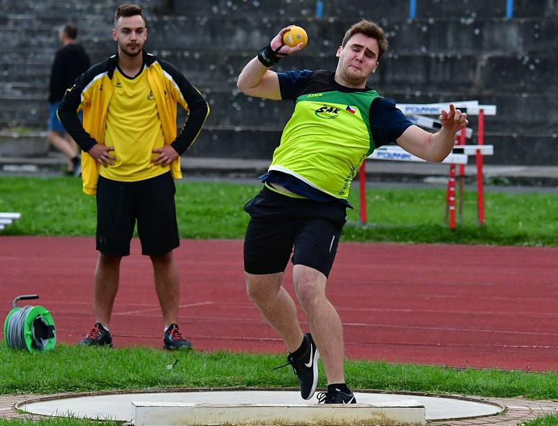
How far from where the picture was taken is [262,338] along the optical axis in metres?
17.9

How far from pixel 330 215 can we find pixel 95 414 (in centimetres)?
166

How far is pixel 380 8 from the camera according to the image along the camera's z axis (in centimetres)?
5353

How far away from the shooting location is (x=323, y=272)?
12594 mm

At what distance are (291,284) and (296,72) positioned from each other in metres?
9.16

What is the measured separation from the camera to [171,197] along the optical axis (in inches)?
677

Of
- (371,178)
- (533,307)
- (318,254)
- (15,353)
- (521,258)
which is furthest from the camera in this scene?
(371,178)

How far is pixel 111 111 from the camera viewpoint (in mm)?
17047

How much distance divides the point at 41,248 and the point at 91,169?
1136cm

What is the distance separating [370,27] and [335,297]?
8808 mm

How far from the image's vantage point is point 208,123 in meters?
49.3

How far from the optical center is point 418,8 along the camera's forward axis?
5322cm

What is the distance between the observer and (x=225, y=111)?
161 ft

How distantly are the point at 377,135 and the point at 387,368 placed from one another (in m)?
2.48

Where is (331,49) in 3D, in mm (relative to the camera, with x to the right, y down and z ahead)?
(1116, -3472, 50344)

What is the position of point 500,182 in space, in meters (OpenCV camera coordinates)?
(3.74, -0.52, 40.12)

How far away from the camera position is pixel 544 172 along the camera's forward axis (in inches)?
1652

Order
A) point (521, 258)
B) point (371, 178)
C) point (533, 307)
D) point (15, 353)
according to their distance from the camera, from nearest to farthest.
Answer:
point (15, 353), point (533, 307), point (521, 258), point (371, 178)

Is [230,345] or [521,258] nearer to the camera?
[230,345]

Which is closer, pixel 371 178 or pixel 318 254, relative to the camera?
pixel 318 254

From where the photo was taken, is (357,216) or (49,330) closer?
(49,330)

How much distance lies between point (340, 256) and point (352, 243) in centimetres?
211

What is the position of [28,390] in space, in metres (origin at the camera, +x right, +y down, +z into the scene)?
(-1.49, 1.05, 14.14)
